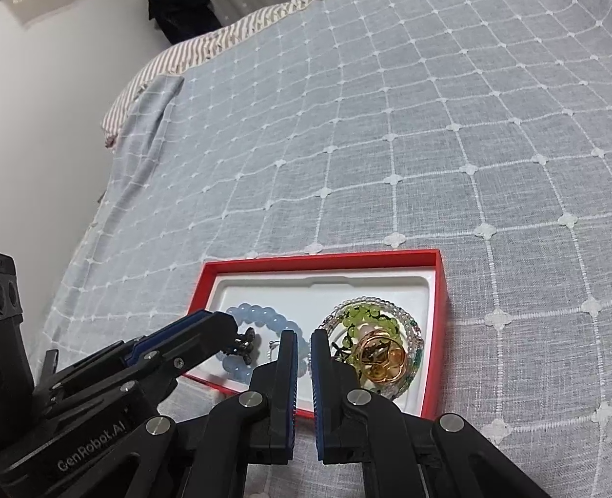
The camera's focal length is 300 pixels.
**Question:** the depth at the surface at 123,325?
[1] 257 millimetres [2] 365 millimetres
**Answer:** [2]

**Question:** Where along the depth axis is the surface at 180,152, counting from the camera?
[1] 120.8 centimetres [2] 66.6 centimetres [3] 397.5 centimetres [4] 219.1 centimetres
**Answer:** [2]

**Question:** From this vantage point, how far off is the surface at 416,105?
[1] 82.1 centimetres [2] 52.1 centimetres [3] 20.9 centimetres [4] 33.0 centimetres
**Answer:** [4]

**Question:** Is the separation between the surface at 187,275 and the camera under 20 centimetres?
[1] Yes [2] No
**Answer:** [2]

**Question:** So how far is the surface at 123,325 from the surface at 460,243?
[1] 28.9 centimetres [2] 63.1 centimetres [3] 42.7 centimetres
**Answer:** [3]

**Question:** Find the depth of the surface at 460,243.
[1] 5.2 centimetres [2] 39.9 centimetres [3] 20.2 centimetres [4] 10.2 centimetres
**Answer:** [3]

